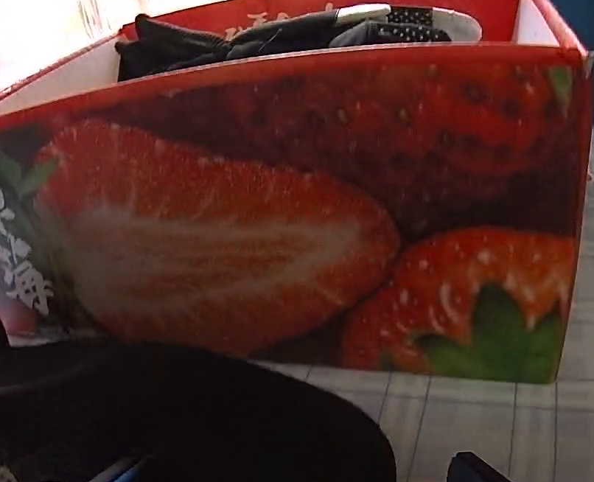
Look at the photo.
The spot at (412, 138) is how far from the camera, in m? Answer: roughly 0.156 m
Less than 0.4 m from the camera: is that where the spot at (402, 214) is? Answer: yes
